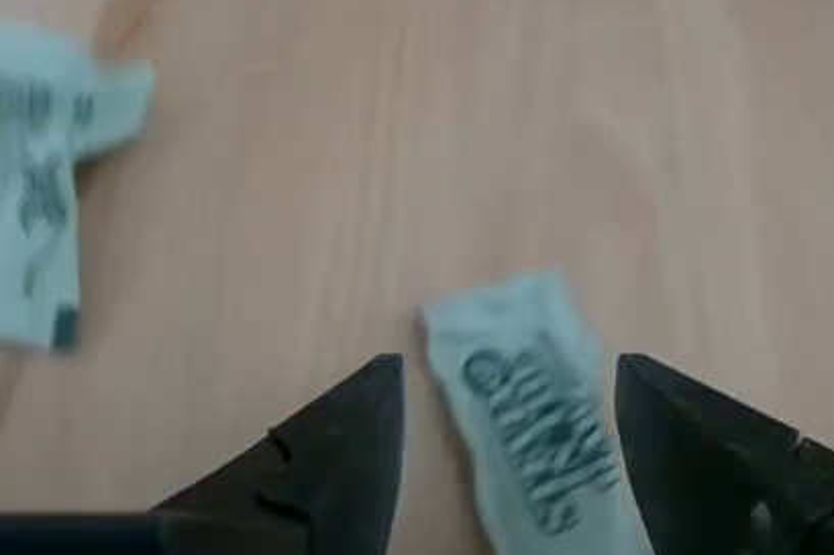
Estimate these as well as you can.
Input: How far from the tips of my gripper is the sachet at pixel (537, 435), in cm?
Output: 1.4 centimetres
